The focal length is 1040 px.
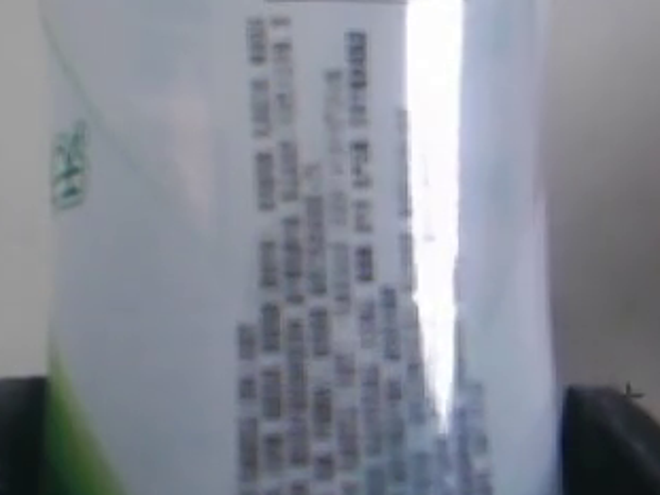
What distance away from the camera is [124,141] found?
0.330 feet

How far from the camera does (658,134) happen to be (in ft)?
1.17

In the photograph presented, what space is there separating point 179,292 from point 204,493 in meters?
0.02

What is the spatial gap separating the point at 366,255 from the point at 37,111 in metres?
0.28

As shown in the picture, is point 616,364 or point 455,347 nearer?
point 455,347

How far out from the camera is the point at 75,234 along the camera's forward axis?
103mm

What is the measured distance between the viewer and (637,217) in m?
0.35

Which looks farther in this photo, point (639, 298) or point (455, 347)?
point (639, 298)

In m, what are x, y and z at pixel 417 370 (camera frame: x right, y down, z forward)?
(0.008, 0.011, 0.097)

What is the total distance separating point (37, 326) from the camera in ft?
1.15

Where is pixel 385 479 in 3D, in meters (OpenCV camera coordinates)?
(0.005, 0.021, 0.095)

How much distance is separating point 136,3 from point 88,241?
0.02m

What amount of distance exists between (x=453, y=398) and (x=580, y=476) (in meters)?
0.02

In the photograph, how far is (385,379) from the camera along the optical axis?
9.6 cm

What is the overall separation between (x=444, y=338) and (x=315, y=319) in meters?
0.01

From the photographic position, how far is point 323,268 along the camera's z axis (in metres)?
0.10

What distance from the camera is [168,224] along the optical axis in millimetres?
98

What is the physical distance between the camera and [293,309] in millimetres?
96

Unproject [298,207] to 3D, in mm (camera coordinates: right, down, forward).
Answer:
(-3, -4, 98)

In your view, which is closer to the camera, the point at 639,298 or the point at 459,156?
the point at 459,156
